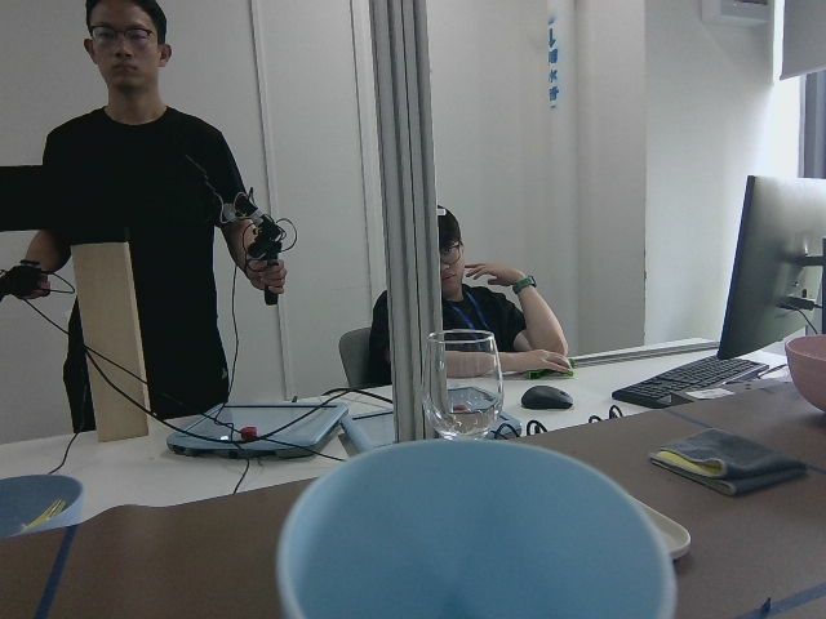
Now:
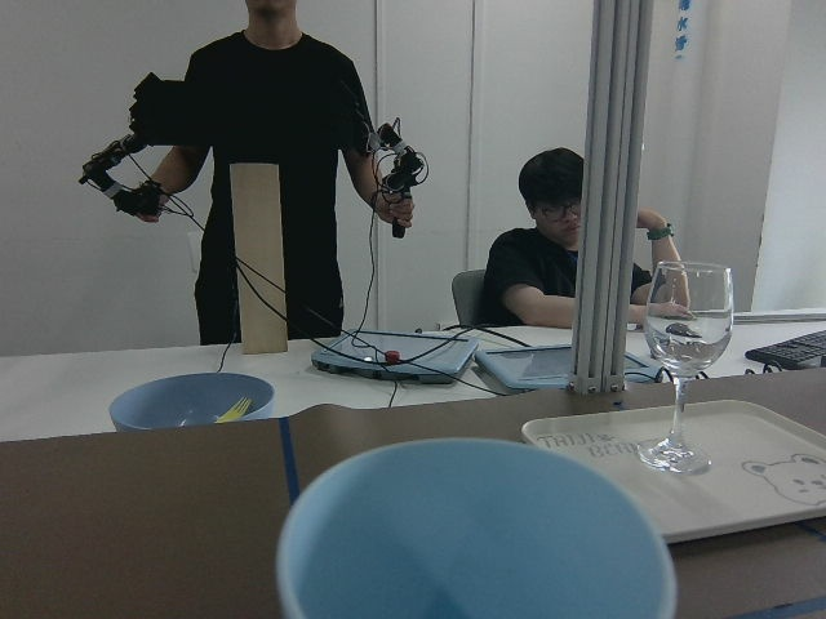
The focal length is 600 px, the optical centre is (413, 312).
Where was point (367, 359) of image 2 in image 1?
[223, 438]
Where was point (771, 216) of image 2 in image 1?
[652, 251]
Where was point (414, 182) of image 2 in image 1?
[281, 249]
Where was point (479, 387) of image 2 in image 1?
[336, 458]
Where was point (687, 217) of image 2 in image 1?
[578, 257]
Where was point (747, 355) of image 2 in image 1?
[614, 395]
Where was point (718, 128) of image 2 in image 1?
[596, 172]
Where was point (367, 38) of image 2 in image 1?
[250, 97]
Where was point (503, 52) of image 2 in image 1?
hidden
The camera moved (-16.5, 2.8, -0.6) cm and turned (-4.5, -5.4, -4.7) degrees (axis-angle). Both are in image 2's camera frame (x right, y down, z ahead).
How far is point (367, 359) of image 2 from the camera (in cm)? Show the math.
Same point in image 1: (223, 438)
Lens distortion: small
With the camera's turn undone = (223, 438) rotated by (4.5, 5.4, 4.7) degrees = (278, 374)
Disparity in x = 278 - 367 = -89 px
Pixels from centre = 278 - 413 = -135 px
Depth = (focal length * move right - pixels from centre * move ahead) / disparity = (600 * (-16.5) - (-135) * (-0.6)) / (-89) = (-9900 - 81) / (-89) = -9981 / (-89) = 112.1 cm
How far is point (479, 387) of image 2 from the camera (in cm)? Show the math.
Same point in image 1: (336, 458)
Lens distortion: small
With the camera's turn undone = (336, 458) rotated by (4.5, 5.4, 4.7) degrees = (384, 404)
Disparity in x = 384 - 479 = -95 px
Pixels from centre = 384 - 413 = -29 px
Depth = (focal length * move right - pixels from centre * move ahead) / disparity = (600 * (-16.5) - (-29) * (-0.6)) / (-95) = (-9900 - 17.4) / (-95) = -9917.4 / (-95) = 104.4 cm
